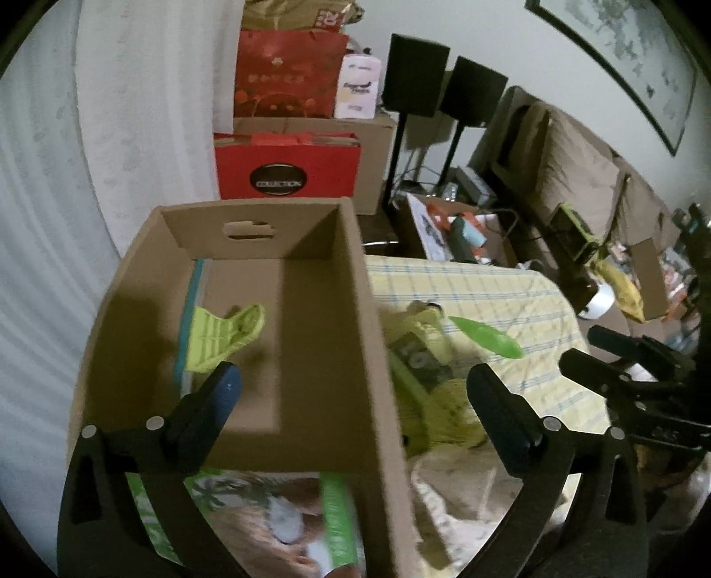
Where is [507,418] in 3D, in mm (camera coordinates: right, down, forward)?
(47, 40, 67)

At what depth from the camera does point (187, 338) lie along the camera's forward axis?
245 millimetres

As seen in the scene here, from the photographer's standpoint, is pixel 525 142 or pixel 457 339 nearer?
pixel 457 339

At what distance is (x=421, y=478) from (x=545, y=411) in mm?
203

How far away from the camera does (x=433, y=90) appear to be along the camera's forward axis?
55.4cm

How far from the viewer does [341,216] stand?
0.879 ft

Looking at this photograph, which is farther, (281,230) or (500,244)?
(500,244)

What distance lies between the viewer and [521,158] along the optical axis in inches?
32.06

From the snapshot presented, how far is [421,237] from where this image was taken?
0.629 meters

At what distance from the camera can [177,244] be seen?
0.289 meters

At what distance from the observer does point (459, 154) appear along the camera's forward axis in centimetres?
100.0

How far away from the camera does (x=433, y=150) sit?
3.223 feet

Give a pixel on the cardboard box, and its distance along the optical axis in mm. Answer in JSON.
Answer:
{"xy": [249, 355], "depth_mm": 253}

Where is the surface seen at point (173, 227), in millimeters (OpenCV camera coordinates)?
(-214, -70, 270)

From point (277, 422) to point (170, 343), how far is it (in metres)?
0.144

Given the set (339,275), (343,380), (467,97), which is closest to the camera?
(343,380)

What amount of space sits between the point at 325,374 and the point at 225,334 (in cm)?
10.9

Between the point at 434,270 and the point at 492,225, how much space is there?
53.8 centimetres
